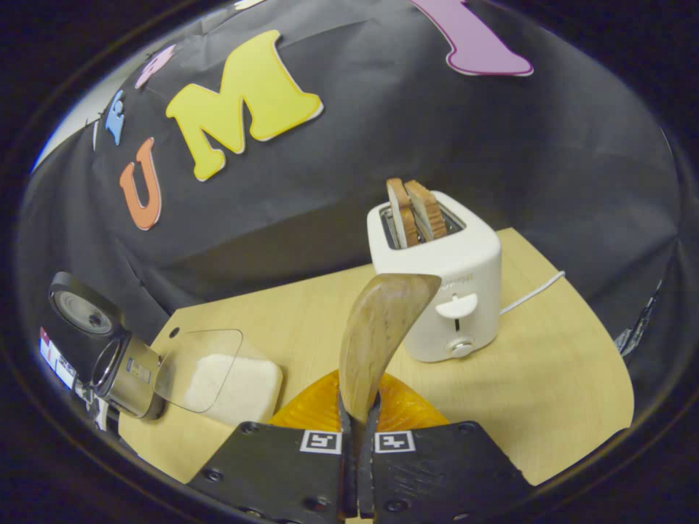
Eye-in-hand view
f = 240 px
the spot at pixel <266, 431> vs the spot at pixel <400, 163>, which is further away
spot at pixel <400, 163>
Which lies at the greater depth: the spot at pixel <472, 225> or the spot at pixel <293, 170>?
spot at pixel <293, 170>
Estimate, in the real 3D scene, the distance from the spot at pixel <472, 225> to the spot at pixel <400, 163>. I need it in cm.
22.6
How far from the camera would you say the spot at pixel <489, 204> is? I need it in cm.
42.8
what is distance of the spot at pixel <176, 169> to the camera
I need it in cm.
46.8
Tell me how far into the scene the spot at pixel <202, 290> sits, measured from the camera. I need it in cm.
74.7
